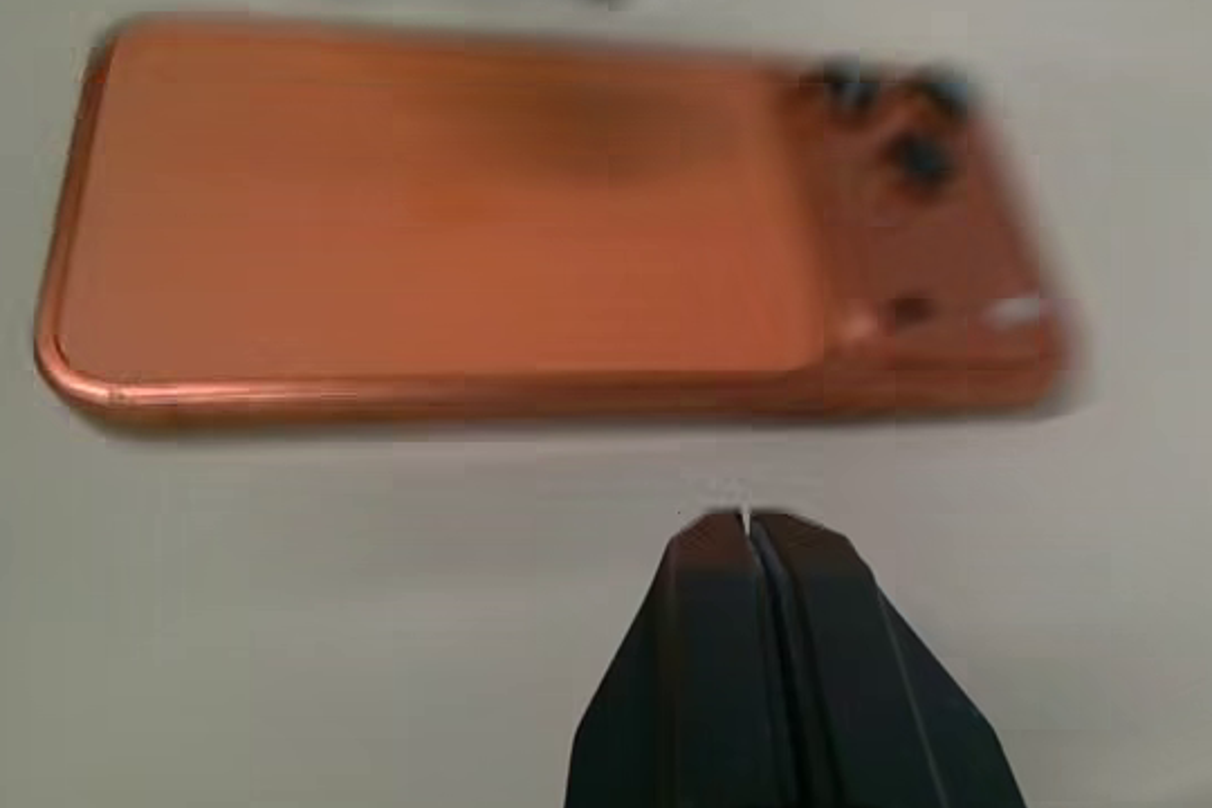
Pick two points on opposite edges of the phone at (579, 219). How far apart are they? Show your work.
Real span ≈ 17.4 cm
Edge pixels: (57, 219), (1017, 219)
Apparent span = 1017 - 57 = 960 px
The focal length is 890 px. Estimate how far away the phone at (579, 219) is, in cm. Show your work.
Distance from the camera = focal length * real span / apparent span = 890 * 17.4 / 960 = 16.1 cm
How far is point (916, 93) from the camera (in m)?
0.189
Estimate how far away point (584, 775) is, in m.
0.064
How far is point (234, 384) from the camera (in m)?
0.132
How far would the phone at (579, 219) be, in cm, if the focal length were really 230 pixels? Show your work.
Distance from the camera = focal length * real span / apparent span = 230 * 17.4 / 960 = 4.2 cm
